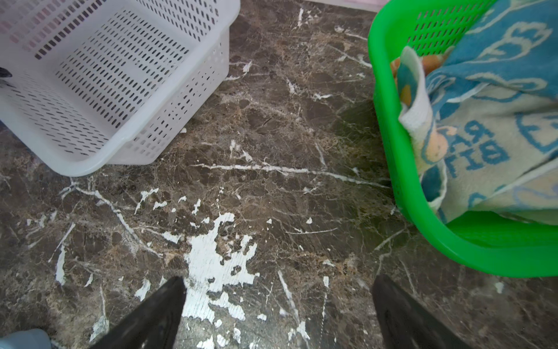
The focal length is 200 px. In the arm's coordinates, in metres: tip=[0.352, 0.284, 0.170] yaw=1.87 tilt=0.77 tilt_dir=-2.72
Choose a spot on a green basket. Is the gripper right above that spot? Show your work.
Green basket: pixel (483, 246)
Spot straight below the gripper: (290, 257)
Error right in the image: about 0.162 m
Error up in the image: about 0.014 m
Image right, in the arm's axes = (cos(yaw), sin(yaw)) = (cos(1.87), sin(1.87)) = (-0.295, 0.956)
Image up, in the arm's axes = (-sin(yaw), cos(yaw)) = (-0.956, -0.295)
Move = error right * image right + error up * image up = 0.162 * (-0.295, 0.956) + 0.014 * (-0.956, -0.295) = (-0.061, 0.151) m
Target = tip + move = (0.352, 0.284) + (-0.061, 0.151) = (0.291, 0.435) m
Length of the move = sqrt((-0.061)^2 + 0.151^2) = 0.163 m
Lined up (within 0.02 m)? 0.163 >= 0.02, so no
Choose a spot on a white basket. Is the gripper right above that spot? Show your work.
White basket: pixel (115, 67)
Spot straight below the gripper: (290, 257)
Error right in the image: about -0.291 m
Error up in the image: about 0.284 m
Image right, in the arm's axes = (cos(yaw), sin(yaw)) = (cos(1.87), sin(1.87)) = (-0.295, 0.956)
Image up, in the arm's axes = (-sin(yaw), cos(yaw)) = (-0.956, -0.295)
Move = error right * image right + error up * image up = -0.291 * (-0.295, 0.956) + 0.284 * (-0.956, -0.295) = (-0.186, -0.362) m
Target = tip + move = (0.352, 0.284) + (-0.186, -0.362) = (0.166, -0.078) m
Length of the move = sqrt((-0.186)^2 + (-0.362)^2) = 0.407 m
Lined up (within 0.02 m)? 0.407 >= 0.02, so no
